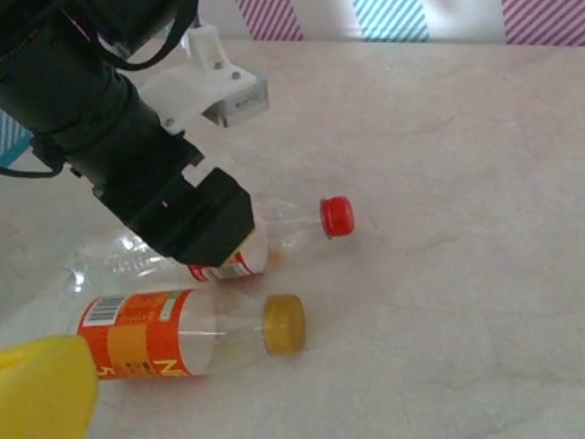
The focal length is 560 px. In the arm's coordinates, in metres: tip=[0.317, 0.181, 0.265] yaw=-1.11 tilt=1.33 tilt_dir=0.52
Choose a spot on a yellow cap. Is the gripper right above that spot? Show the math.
Yellow cap: at (284, 323)
Spot straight below the gripper: below the image
Error right in the image ≈ -0.113 m
Error up in the image ≈ 0.157 m
Image right, in the arm's axes = (cos(yaw), sin(yaw)) = (cos(-1.11), sin(-1.11)) = (0.445, -0.896)
Image up, in the arm's axes = (-sin(yaw), cos(yaw)) = (0.896, 0.445)
Move = error right × image right + error up × image up = -0.113 × (0.445, -0.896) + 0.157 × (0.896, 0.445) = (0.090, 0.171) m
Goal = tip + move = (0.317, 0.181) + (0.090, 0.171) = (0.407, 0.352) m
Distance to move = √(0.090² + 0.171²) = 0.193 m
Lined up (within 0.02 m)? 0.193 ≥ 0.02, so no
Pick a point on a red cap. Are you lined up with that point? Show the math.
Red cap: at (336, 217)
Spot straight below the gripper: below the image
Error right in the image ≈ -0.075 m
Error up in the image ≈ 0.229 m
Image right, in the arm's axes = (cos(yaw), sin(yaw)) = (cos(-1.11), sin(-1.11)) = (0.445, -0.896)
Image up, in the arm's axes = (-sin(yaw), cos(yaw)) = (0.896, 0.445)
Move = error right × image right + error up × image up = -0.075 × (0.445, -0.896) + 0.229 × (0.896, 0.445) = (0.172, 0.169) m
Goal = tip + move = (0.317, 0.181) + (0.172, 0.169) = (0.489, 0.350) m
Distance to move = √(0.172² + 0.169²) = 0.241 m
Lined up (within 0.02 m)? 0.241 ≥ 0.02, so no
